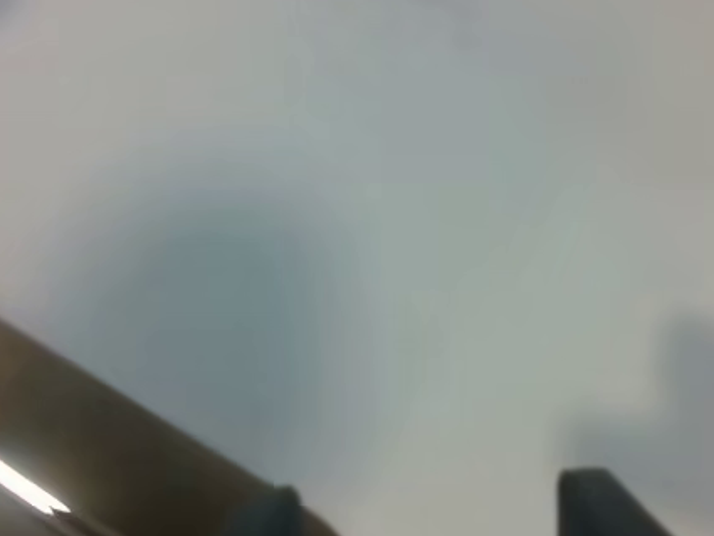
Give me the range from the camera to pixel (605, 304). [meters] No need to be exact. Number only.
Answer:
0.36
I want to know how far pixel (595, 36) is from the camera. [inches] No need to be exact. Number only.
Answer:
15
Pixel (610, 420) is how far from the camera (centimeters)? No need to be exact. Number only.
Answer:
35
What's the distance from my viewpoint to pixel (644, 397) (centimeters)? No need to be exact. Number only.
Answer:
35
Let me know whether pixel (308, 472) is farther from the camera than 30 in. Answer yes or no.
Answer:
no
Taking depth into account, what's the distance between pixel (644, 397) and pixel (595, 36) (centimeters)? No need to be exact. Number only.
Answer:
14
